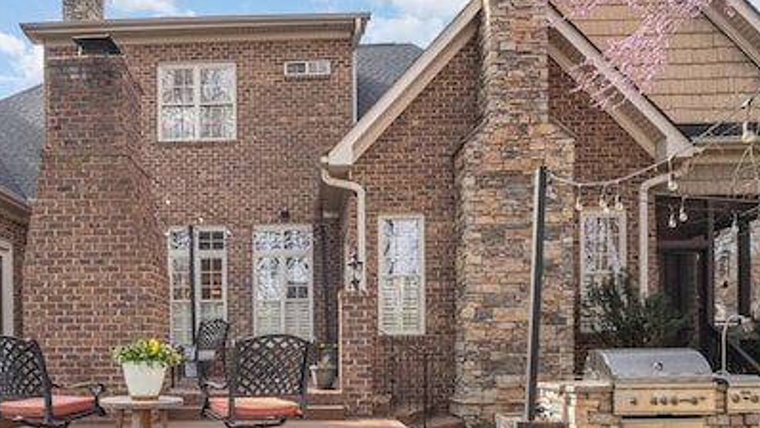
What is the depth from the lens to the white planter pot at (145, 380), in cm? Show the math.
Opposite edges: (121, 371), (169, 371)
Real size across the view ≈ 33.8 cm
Size in pixels = 169 − 121 = 48 px
Focal length ≈ 710 px
Depth = focal length × real size / size in pixels = 710 × 33.8 / 48 = 500.0 cm
